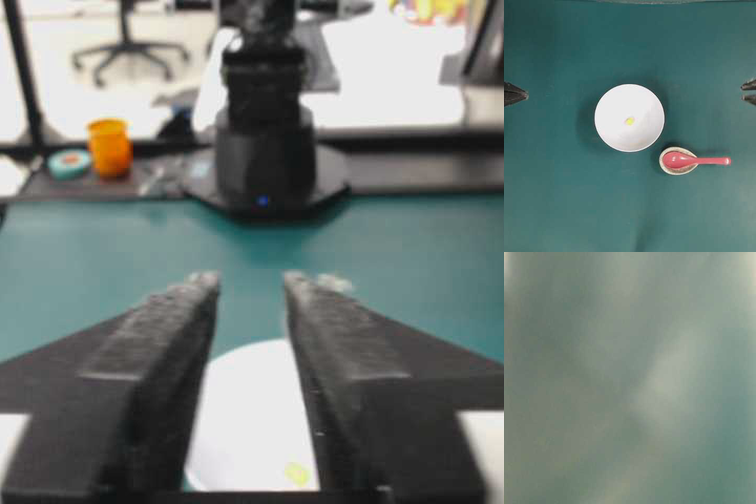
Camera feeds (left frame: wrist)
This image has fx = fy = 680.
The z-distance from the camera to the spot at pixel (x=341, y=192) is 33 inches.
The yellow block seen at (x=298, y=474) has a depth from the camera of 18 inches.
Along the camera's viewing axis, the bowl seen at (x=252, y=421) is 19 inches out.
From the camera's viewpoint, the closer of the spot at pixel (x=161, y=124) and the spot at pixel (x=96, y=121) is the spot at pixel (x=96, y=121).
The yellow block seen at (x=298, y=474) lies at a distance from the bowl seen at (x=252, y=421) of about 2 inches.
